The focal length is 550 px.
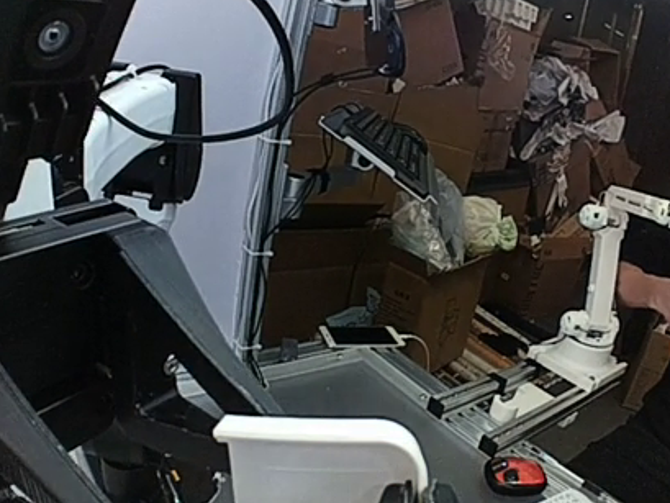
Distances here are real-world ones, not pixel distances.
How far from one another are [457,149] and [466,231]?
769 millimetres

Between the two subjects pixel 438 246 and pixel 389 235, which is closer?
pixel 438 246

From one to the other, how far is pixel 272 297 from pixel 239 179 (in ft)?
4.774

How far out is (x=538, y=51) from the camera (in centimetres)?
297.2

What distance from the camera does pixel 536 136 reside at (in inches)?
119.52

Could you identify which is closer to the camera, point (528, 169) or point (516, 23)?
point (516, 23)

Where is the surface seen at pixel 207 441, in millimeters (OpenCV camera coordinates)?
(-36, 52, 143)

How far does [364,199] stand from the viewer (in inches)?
89.69

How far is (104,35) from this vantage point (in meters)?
0.117

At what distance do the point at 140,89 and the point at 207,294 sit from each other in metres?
0.425

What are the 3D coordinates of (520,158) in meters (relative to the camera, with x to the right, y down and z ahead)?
(1.084, -0.548, 3.091)

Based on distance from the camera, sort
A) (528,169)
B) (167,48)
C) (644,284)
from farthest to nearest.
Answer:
(528,169) → (644,284) → (167,48)

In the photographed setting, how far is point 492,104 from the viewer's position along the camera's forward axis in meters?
2.810

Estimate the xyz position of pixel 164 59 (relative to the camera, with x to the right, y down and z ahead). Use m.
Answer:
(-0.211, -0.226, 0.622)

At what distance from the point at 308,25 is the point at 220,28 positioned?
120mm

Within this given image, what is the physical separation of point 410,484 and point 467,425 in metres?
0.764

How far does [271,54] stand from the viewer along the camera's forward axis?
0.703 m

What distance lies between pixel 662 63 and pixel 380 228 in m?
3.152

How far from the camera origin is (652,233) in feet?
2.954

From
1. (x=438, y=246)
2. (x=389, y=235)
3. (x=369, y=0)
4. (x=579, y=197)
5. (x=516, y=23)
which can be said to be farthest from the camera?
(x=579, y=197)

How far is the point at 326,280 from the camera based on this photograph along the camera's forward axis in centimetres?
225.9

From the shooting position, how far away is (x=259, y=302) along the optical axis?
2.659ft

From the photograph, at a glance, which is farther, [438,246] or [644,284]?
[438,246]
